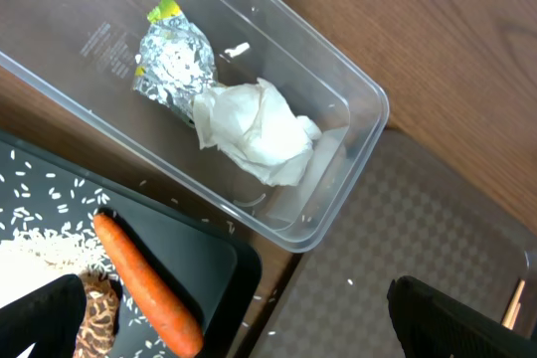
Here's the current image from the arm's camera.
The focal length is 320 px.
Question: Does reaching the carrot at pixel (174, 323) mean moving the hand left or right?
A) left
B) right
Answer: A

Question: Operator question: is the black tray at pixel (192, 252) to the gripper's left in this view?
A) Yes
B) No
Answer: A

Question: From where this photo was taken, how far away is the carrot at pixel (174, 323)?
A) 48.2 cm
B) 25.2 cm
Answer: B

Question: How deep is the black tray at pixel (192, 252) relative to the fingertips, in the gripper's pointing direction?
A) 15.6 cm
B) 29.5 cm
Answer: A

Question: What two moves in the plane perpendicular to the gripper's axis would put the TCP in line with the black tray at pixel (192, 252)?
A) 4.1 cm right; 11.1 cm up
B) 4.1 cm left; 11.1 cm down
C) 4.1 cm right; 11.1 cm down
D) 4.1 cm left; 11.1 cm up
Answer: B

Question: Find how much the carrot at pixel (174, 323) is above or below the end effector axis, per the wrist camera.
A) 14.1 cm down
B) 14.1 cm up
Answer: A

